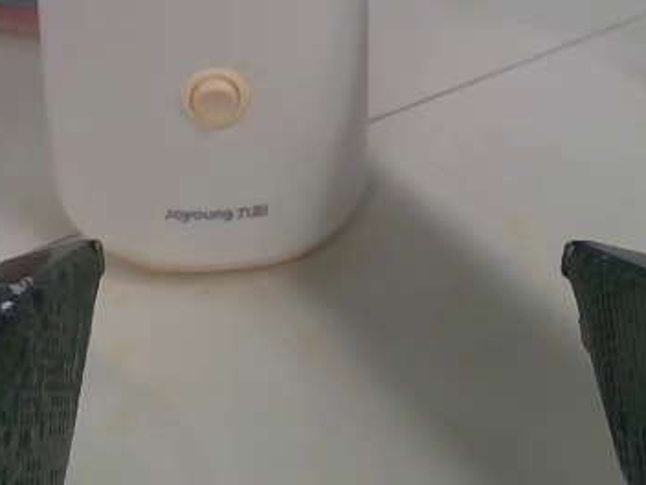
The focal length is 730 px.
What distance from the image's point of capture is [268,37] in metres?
0.24

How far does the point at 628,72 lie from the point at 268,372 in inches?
12.41

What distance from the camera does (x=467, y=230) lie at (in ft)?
1.04

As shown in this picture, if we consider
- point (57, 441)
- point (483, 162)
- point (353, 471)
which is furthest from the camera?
point (483, 162)

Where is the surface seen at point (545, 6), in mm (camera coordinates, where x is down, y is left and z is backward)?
(-165, -155, -505)

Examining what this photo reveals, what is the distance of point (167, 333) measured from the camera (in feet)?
0.85

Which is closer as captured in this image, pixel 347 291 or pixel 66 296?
pixel 66 296

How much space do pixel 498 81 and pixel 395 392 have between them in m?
0.24

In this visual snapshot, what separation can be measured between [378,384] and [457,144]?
0.16 metres

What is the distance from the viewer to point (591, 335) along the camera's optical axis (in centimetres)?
9.7

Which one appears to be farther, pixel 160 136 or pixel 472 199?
pixel 472 199

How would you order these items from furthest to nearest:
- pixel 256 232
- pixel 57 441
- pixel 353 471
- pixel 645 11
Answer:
pixel 645 11 → pixel 256 232 → pixel 353 471 → pixel 57 441

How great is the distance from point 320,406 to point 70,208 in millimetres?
139

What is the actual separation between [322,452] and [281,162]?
103mm

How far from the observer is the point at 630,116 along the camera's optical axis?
40.3 cm

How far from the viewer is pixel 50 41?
0.26 meters

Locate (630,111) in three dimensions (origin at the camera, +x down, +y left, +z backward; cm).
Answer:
(-7.3, -16.9, -40.6)

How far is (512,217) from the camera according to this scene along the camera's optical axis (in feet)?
1.07

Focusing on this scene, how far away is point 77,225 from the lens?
0.30 metres

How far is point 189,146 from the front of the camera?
254 millimetres

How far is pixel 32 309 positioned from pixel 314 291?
0.692ft

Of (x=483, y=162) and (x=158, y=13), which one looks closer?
(x=158, y=13)

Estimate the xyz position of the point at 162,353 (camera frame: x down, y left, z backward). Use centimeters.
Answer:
(3.9, 5.6, -25.2)
